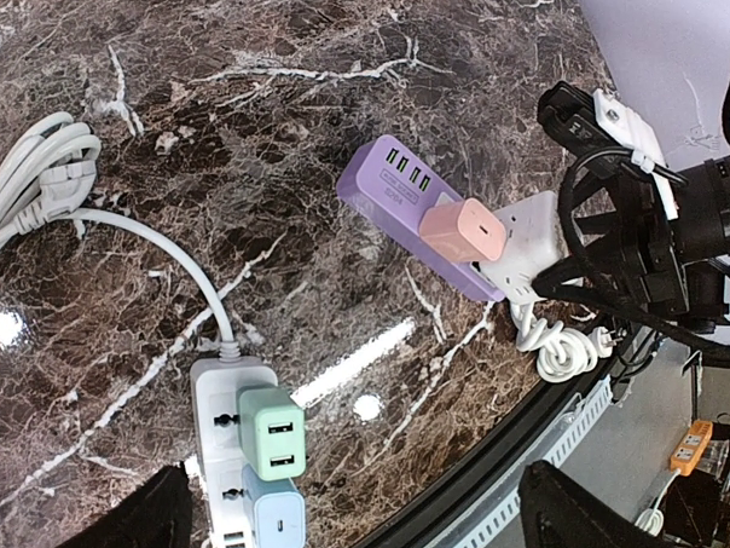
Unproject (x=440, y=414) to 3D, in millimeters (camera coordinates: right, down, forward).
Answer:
(64, 117, 331)

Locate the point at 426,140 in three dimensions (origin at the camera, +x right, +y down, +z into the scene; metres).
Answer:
(0.050, -0.109, 0.327)

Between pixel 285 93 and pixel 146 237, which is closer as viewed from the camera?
pixel 146 237

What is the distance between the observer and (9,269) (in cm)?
18.3

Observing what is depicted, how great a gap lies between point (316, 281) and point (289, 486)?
0.445 ft

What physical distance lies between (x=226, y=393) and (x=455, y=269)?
0.182 meters

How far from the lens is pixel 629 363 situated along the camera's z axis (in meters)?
0.487

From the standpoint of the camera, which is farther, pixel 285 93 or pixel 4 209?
pixel 285 93

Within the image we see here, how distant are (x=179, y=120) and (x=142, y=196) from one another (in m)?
0.055

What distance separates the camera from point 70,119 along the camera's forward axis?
185 mm

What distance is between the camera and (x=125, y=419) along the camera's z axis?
216 mm

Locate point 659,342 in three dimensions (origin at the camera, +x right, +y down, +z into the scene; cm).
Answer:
(43.7, 10.2, 50.5)

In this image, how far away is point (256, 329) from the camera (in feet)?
0.851

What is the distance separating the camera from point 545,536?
79mm

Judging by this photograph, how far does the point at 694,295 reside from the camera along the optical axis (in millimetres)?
196

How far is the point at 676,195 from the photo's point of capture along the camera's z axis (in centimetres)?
19.0

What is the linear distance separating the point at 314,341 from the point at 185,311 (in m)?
0.089

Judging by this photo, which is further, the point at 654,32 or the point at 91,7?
the point at 654,32

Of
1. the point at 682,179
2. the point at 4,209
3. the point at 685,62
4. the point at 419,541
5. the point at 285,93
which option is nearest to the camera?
the point at 4,209

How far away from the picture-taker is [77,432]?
201mm

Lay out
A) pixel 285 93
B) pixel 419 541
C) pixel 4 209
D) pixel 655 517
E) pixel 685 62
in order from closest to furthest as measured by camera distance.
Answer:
1. pixel 4 209
2. pixel 285 93
3. pixel 419 541
4. pixel 685 62
5. pixel 655 517

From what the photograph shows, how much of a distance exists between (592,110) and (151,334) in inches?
10.98

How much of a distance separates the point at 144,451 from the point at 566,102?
1.044 ft
